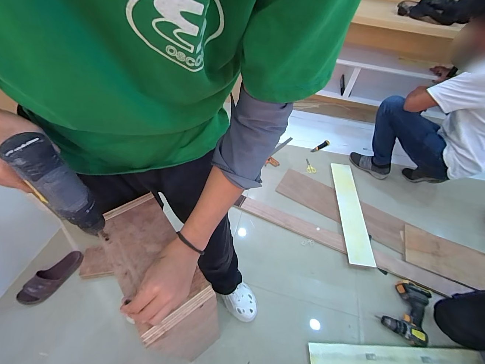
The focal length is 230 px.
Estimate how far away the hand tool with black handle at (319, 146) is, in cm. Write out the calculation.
Opposite edges: (310, 151), (329, 141)
Physical size ≈ 15.1 cm
Apparent size = √((329 - 310)² + (151 - 141)²) = 21 px
Distance = focal length × physical size / apparent size = 230 × 15.1 / 21 = 165.4 cm
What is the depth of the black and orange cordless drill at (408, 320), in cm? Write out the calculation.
Opposite edges: (423, 288), (401, 336)
Physical size ≈ 21.7 cm
Apparent size = √((423 - 401)² + (336 - 288)²) = 53 px
Distance = focal length × physical size / apparent size = 230 × 21.7 / 53 = 94.2 cm
